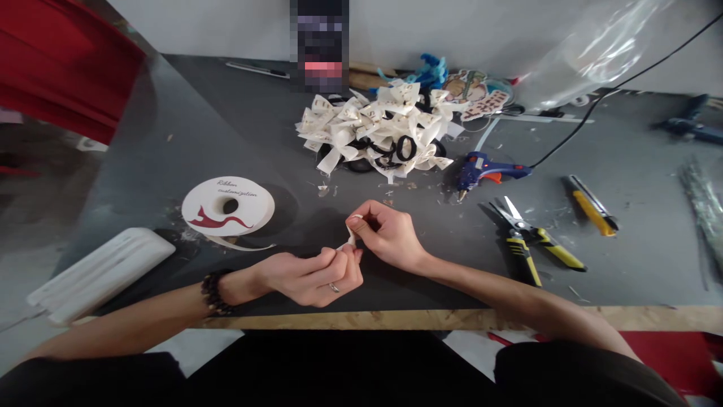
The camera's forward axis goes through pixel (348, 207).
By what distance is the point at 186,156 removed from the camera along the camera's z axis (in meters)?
0.296

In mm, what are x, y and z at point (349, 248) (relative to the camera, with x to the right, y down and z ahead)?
(1, 67, 222)

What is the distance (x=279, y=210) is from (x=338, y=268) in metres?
0.167

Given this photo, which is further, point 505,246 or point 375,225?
point 505,246

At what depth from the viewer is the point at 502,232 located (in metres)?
0.308

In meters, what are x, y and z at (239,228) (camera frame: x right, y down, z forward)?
(-0.153, 0.038, 0.251)

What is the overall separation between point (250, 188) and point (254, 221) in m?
0.067

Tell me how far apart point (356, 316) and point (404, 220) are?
0.670 ft

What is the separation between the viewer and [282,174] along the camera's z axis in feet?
0.989

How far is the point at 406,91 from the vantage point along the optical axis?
0.216 metres

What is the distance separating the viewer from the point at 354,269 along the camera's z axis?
197mm

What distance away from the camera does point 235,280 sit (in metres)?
0.217

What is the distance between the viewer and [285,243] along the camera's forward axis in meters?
0.273

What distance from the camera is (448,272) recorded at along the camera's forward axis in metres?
0.221

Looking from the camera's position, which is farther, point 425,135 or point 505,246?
point 505,246

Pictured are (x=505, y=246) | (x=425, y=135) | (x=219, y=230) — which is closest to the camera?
(x=219, y=230)

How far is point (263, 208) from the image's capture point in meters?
0.259

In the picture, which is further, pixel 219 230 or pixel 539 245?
pixel 539 245

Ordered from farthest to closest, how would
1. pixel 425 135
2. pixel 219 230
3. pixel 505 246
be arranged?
pixel 505 246 > pixel 425 135 > pixel 219 230

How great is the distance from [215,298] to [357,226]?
196 mm

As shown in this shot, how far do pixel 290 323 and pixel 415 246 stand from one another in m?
0.230

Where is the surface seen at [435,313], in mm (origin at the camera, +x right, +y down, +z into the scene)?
(133, 213, 272)

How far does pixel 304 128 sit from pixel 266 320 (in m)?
0.388
